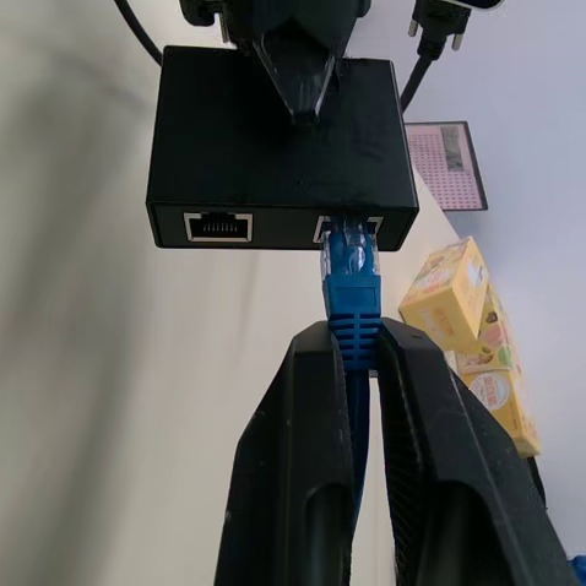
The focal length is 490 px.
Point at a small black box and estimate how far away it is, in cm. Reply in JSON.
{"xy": [247, 180], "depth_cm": 11.2}
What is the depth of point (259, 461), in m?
0.06
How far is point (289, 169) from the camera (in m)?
0.12
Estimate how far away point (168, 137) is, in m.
0.12
